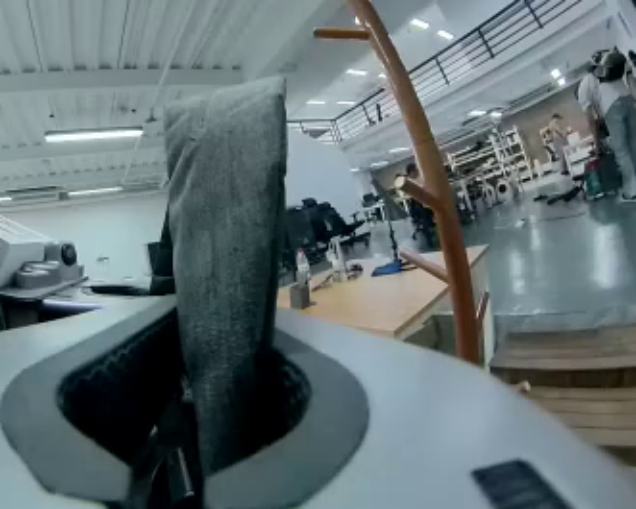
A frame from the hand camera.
Query: What is the depth separation between point x=204, y=208 and point x=339, y=254, the farther of the two in mm? A rough figure will do. Leave out the unit.
Result: 1732
Query: What's the z-distance of point x=256, y=314 from the camera in mm? A rough figure will do. Leave out the unit.
Result: 83
Query: Roughly how much farther back than point x=243, y=239 is point x=104, y=14 in mm? A rough figure will do. Leave out the unit.
Result: 1097
Query: Say the depth of point x=93, y=77. Answer in mm. A rough figure will do. Leave out the unit.
Result: 1687
Query: Where along the depth axis is point x=131, y=35, counting from the camera in mm? A rough figure will do. Leave out the unit.
Result: 1509
